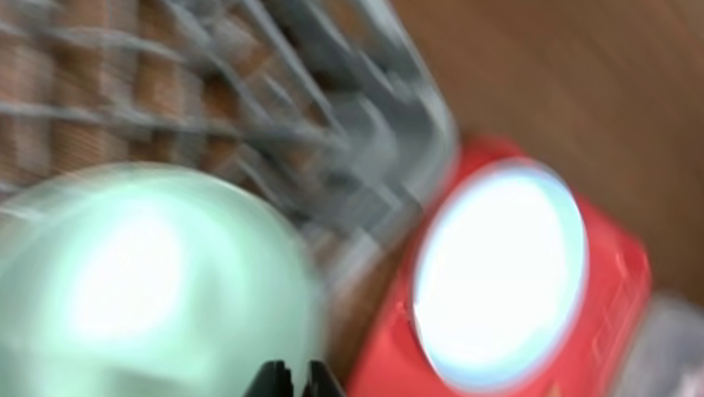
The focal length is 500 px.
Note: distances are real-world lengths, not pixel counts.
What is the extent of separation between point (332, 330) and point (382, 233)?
13.5 centimetres

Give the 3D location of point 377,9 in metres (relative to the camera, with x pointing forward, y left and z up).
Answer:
(0.224, -0.011, 0.084)

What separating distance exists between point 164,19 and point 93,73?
0.158ft

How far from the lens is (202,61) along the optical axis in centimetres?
27.0

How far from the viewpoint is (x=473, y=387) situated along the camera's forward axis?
1.340ft

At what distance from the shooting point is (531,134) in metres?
0.428

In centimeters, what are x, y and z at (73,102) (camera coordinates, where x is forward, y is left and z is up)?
(23.8, 14.2, 4.9)

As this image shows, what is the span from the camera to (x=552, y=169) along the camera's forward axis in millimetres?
449

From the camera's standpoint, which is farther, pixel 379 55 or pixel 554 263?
pixel 554 263

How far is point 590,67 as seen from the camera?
1.491ft

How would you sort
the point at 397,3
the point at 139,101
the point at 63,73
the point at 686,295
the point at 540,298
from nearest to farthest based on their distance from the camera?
1. the point at 63,73
2. the point at 139,101
3. the point at 397,3
4. the point at 540,298
5. the point at 686,295

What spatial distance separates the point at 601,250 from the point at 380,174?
0.325m

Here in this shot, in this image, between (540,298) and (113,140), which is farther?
(540,298)

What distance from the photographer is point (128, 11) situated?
0.812 ft

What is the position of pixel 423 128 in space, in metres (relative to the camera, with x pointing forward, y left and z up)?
(0.257, -0.035, 0.035)

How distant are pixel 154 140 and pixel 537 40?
31.4 cm

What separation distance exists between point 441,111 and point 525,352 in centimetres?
28.0

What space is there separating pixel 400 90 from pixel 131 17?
146 millimetres

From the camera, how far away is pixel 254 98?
11.32 inches

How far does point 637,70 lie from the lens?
489mm

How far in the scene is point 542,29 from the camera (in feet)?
1.370

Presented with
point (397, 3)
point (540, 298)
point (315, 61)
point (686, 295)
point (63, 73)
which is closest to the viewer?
point (63, 73)

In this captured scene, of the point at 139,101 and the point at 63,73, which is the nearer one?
the point at 63,73
